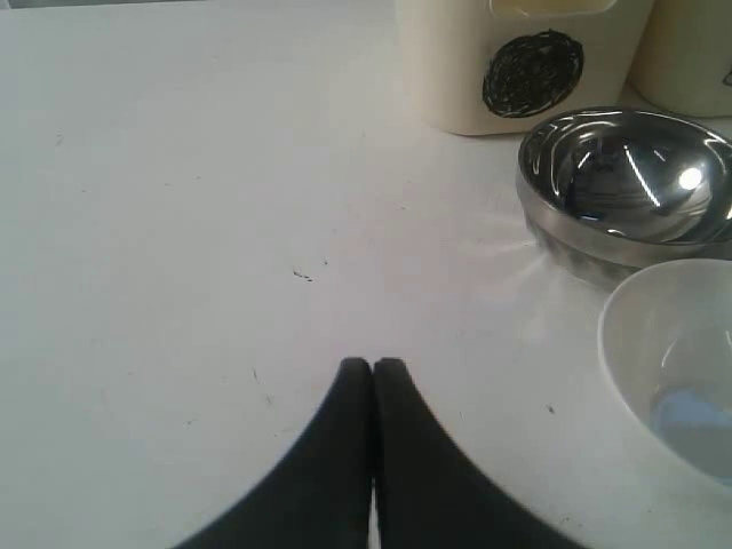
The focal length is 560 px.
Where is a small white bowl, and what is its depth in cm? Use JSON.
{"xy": [675, 379], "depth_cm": 26.1}
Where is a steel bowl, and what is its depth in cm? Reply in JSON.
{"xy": [623, 184], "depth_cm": 32.1}
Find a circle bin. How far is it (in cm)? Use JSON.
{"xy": [515, 69], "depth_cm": 37.6}
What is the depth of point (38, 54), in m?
0.567
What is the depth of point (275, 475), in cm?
7.5
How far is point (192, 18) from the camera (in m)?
0.630
